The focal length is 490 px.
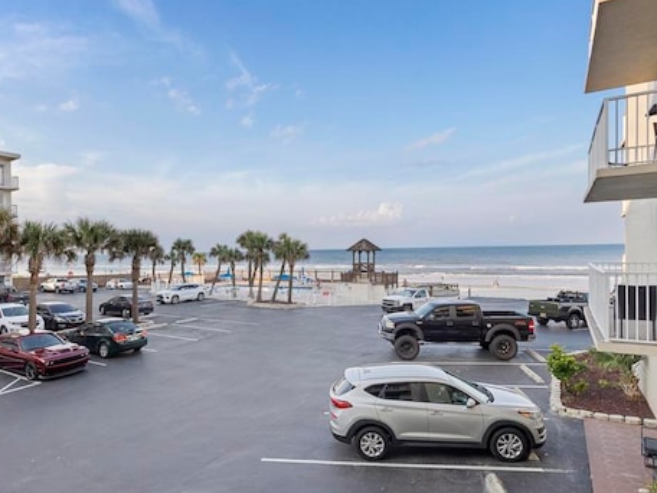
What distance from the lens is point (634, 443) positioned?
9.63 m

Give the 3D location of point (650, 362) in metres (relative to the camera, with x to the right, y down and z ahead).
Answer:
(7.43, 2.71, 11.77)

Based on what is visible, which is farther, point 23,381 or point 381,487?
point 23,381

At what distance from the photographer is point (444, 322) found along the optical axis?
1769 cm

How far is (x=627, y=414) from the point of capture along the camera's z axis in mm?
11135

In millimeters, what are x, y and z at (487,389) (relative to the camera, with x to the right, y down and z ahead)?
(3093, 2820, 9701)

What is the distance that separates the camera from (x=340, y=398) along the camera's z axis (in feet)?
29.5

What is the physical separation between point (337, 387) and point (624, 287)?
16.6ft

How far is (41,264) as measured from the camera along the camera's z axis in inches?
793

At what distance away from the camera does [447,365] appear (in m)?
16.3

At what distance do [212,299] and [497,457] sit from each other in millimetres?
34480

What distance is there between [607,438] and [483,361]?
7180 millimetres

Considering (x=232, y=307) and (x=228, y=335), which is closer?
(x=228, y=335)

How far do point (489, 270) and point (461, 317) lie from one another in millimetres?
63840

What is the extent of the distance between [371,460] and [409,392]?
1.40 metres

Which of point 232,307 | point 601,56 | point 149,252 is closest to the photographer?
point 601,56

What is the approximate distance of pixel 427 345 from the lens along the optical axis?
65.3 feet

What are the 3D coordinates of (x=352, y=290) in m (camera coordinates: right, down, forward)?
(1.98, 3.88, 42.56)

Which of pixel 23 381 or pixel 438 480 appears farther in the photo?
pixel 23 381

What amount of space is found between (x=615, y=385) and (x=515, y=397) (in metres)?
5.32

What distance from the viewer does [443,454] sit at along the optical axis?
9079mm

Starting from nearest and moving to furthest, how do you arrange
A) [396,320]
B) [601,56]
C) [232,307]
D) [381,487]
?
[381,487] → [601,56] → [396,320] → [232,307]

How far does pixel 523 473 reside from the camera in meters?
8.35
